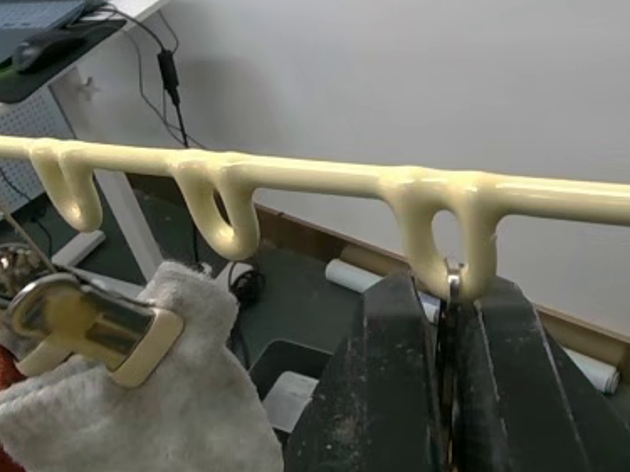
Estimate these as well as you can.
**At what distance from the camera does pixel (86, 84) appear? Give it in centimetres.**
103 cm.

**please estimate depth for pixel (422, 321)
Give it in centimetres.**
8 cm.

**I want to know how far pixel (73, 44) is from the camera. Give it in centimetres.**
97 cm.

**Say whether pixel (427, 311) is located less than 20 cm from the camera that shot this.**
Yes.

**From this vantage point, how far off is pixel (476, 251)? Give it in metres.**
0.09 m.

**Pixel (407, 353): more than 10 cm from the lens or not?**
No.

